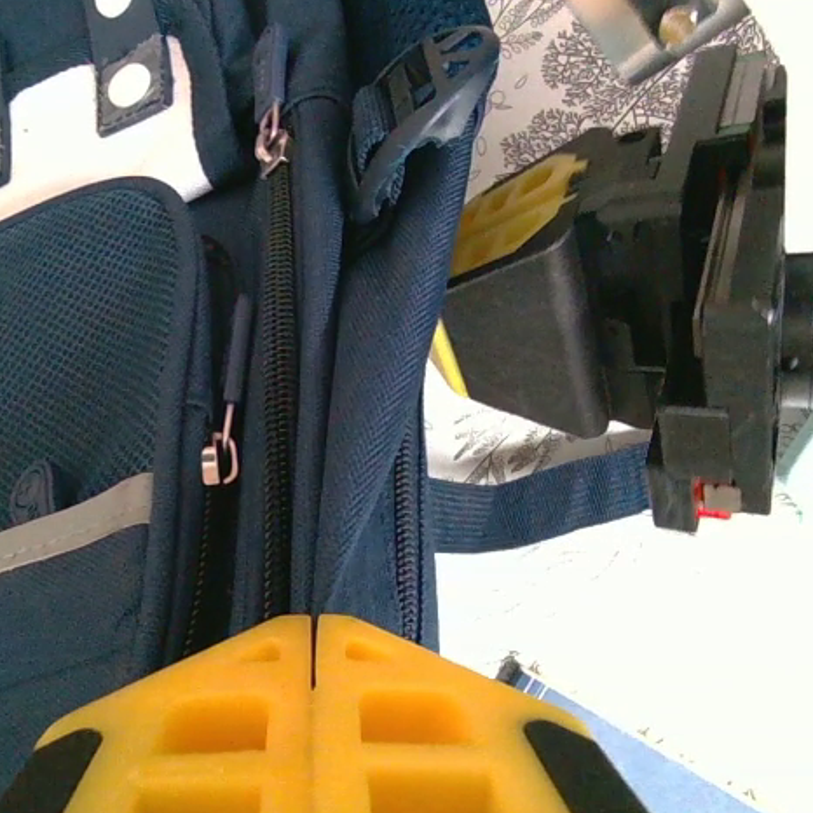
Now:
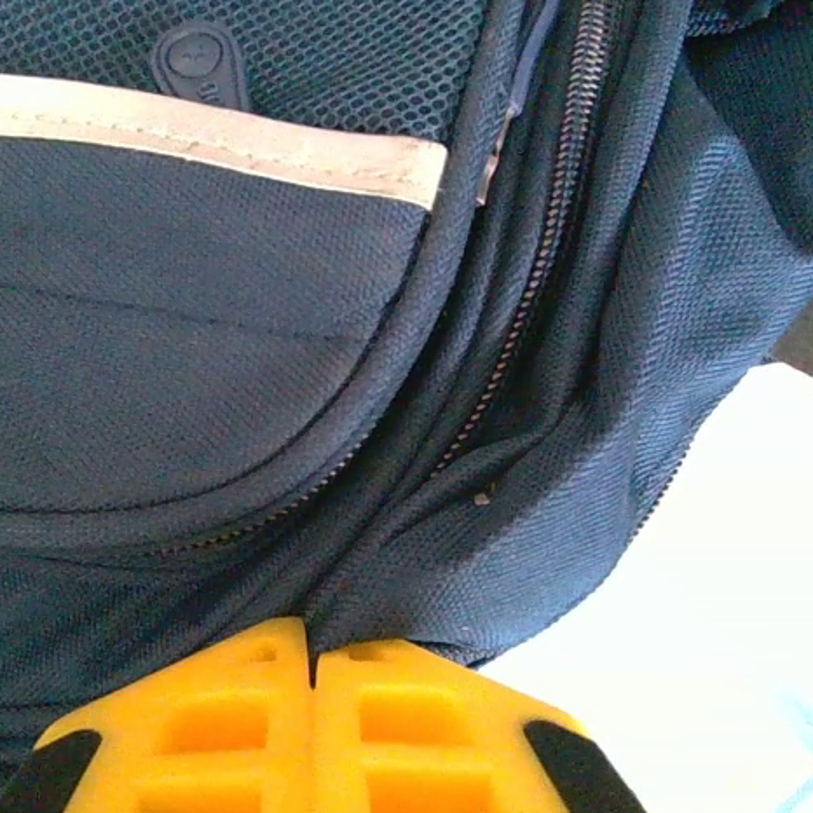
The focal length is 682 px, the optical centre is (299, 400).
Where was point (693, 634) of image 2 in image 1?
[673, 777]
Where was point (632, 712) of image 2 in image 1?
out of view
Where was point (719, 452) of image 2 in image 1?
[648, 620]
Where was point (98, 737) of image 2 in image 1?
on the gripper
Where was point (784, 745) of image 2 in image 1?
out of view
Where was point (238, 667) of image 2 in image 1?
on the gripper
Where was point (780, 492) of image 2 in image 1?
[713, 645]
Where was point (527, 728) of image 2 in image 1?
on the gripper
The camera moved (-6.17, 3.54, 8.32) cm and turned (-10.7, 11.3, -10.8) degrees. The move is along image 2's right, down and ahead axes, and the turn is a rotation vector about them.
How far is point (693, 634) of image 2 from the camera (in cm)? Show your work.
Same point in image 1: (673, 777)
Lens distortion: small
Without the rotation = (673, 777) rotated by (10.7, -11.3, 10.8) degrees = (439, 647)
Shift in x = 439 − 693 = -254 px
Pixels from centre = 439 − 299 = 140 px
Depth = (focal length × move right − pixels from centre × move ahead) ÷ shift = (682 × (-6.17) − 140 × 8.32) ÷ (-254) = (-4207.94 − 1164.8) ÷ (-254) = -5372.74 ÷ (-254) = 21.2 cm
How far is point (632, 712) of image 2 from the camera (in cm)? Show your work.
Same point in image 1: out of view, so can't triangulate
Depth by eye ≈ 21.4 cm
